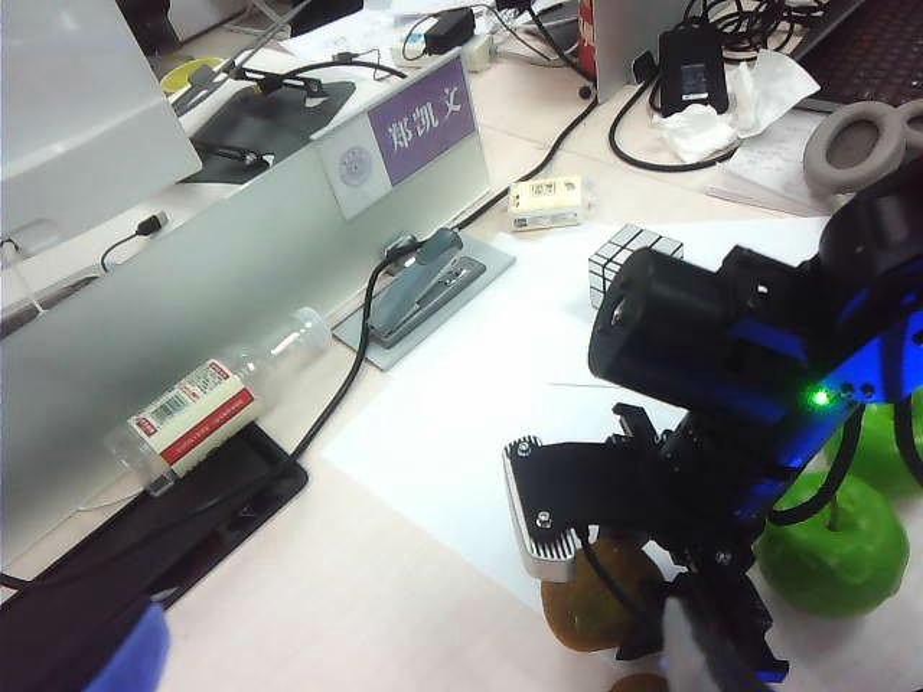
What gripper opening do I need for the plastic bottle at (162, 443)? It's about 0.062 m across.
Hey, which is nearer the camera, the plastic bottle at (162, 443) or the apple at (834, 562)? The apple is in front.
